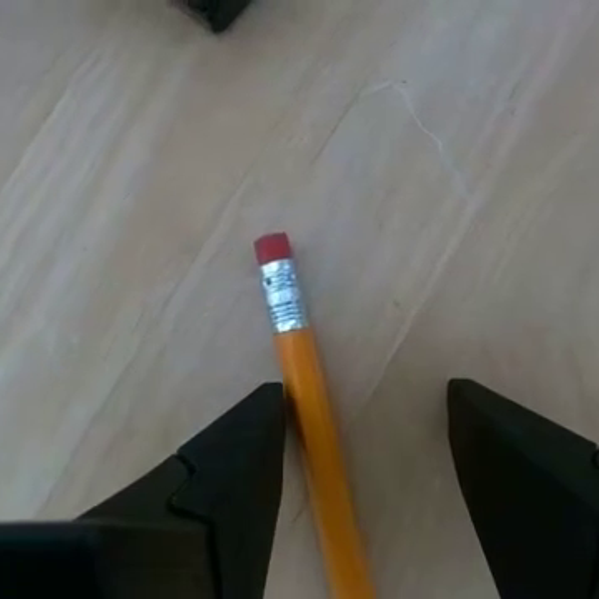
does the gripper need to shift right to line up with the orange pencil near <306, 383>
(A) No
(B) Yes
A
As the gripper's camera sees it, which way, up or down, to aim at the orange pencil near <306, 383>?
(A) down
(B) up
B
